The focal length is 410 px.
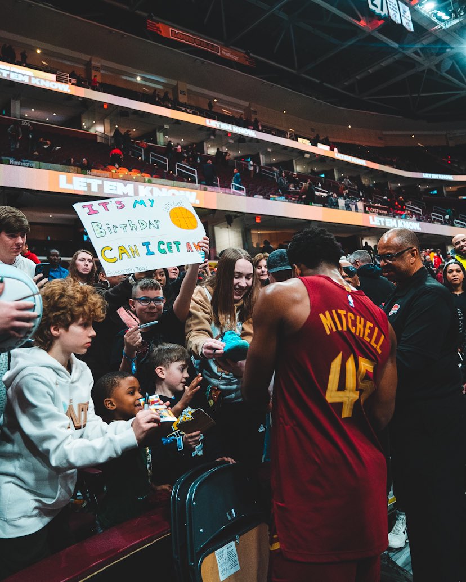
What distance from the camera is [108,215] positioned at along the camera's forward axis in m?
2.60

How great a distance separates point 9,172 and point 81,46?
9.66 metres

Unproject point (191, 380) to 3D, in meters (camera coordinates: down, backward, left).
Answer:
(0.51, -2.30, 0.23)

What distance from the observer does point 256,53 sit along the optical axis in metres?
21.8

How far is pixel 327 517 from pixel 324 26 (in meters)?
23.6

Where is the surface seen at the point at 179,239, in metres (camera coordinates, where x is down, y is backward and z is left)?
(-0.35, -2.71, 0.36)

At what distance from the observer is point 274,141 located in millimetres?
20406

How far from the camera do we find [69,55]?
690 inches

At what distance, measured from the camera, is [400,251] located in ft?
7.15

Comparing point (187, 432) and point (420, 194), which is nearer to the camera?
point (187, 432)

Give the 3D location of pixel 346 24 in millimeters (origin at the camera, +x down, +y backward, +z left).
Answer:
(-12560, -19078, -5366)

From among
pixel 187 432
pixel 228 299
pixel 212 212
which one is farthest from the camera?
pixel 212 212

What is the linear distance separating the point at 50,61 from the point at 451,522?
20.9 m

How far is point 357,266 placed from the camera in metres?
4.47

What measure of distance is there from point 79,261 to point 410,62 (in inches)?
1017

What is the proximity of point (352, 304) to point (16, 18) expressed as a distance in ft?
66.3

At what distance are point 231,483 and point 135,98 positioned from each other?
18214 mm

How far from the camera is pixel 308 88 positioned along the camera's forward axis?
24.8 metres

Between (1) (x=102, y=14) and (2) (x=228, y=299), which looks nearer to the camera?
(2) (x=228, y=299)

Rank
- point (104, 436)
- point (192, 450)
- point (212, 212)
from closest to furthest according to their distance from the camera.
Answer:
point (104, 436)
point (192, 450)
point (212, 212)

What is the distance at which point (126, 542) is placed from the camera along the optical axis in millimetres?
1429

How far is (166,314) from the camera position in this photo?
2.57 m

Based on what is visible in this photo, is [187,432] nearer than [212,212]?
Yes
